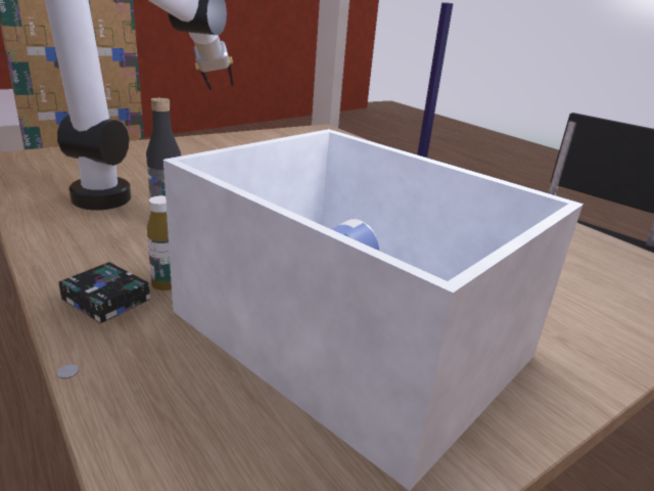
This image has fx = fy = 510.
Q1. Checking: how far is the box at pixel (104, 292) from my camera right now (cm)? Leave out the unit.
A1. 69.1

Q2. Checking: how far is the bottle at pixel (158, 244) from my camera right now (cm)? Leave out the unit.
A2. 72.7

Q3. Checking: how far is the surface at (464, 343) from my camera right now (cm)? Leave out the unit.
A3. 44.8

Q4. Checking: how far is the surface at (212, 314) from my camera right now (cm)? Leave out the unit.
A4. 64.2

